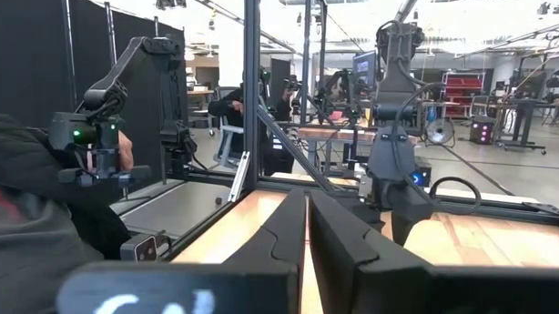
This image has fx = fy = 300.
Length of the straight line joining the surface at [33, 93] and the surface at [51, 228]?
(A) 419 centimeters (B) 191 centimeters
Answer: (B) 191 centimeters
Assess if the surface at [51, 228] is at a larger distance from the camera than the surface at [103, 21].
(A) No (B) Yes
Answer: (A) No
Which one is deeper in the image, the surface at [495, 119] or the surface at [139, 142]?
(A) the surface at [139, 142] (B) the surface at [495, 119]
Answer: (B) the surface at [495, 119]
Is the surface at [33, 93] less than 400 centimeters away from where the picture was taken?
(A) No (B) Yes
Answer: (B) Yes
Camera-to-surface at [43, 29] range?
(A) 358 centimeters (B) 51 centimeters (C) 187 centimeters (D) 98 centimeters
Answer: (C) 187 centimeters
